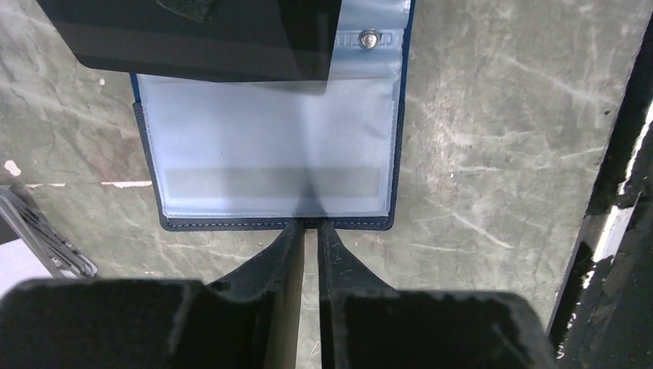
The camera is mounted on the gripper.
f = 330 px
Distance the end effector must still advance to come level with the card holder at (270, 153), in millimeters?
10mm
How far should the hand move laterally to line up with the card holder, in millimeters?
15mm left
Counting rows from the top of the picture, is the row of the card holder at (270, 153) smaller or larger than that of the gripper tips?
smaller
